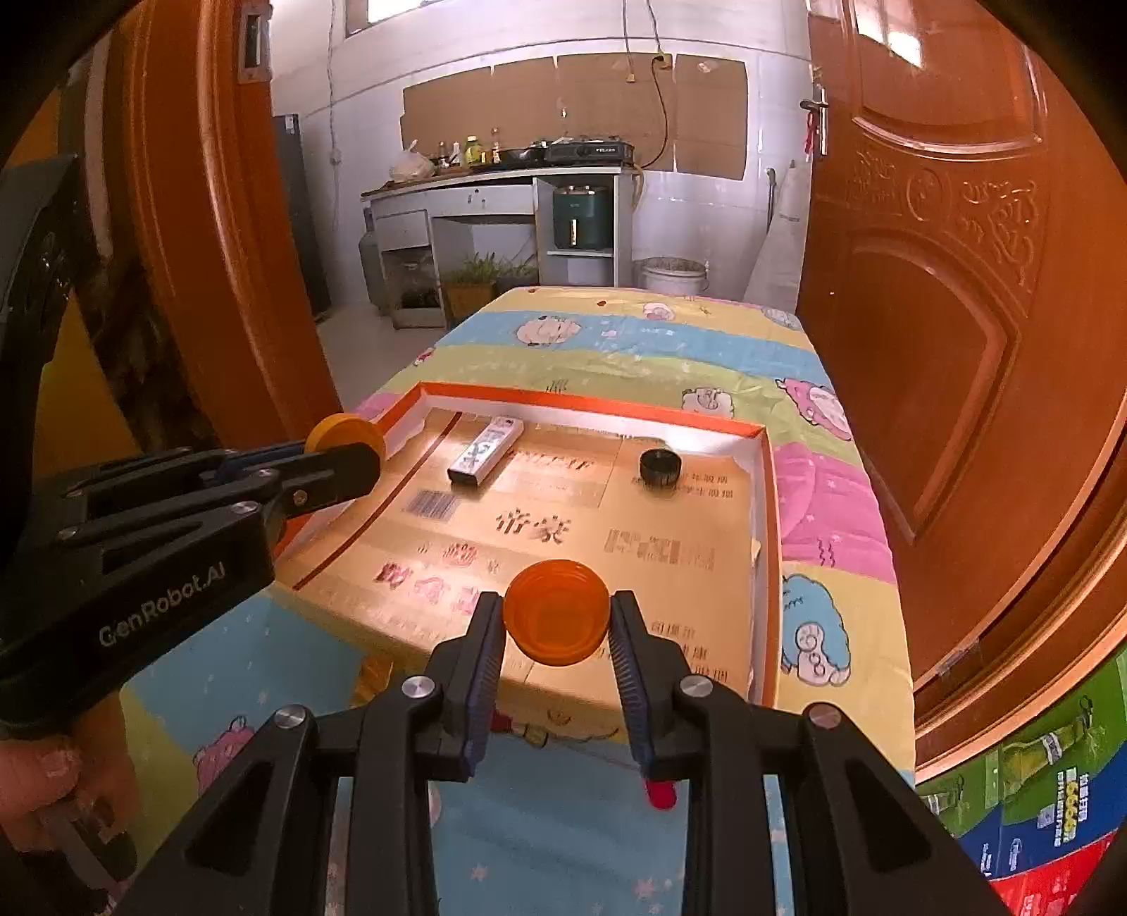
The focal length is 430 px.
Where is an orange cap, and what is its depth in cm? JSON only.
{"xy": [557, 605], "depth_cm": 11.8}
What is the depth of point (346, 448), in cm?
13.3
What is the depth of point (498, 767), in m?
0.170
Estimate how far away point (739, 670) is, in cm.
18.9
